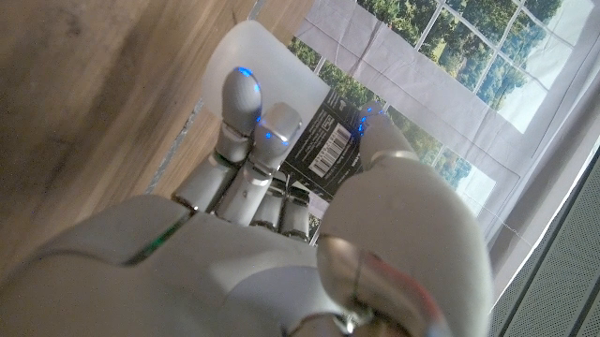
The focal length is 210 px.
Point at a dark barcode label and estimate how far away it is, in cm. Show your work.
Location: (328, 155)
Endpoints: (316, 173), (345, 129)
Apparent size = √((345 − 316)² + (173 − 129)²) = 53 px
True size ≈ 2.9 cm
Depth = focal length × true size ÷ apparent size = 210 × 2.9 ÷ 53 = 11.5 cm
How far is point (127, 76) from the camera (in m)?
0.127
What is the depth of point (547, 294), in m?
1.011
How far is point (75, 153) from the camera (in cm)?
12.4
